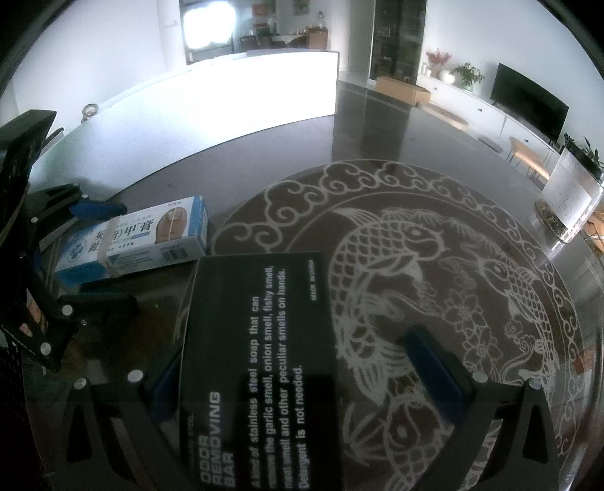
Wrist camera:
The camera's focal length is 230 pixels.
Checking point [381, 73] against point [125, 268], the farther from the camera turns out to be point [381, 73].
Checking point [184, 149] against point [210, 350], the farther from the camera turns out to be point [184, 149].
Checking point [360, 64] against point [228, 366], the farther from the camera turns out to be point [360, 64].
Point [200, 340] appears at a camera distance of 68 mm.
The estimated distance from point [210, 350] to point [184, 149] is 226 mm.
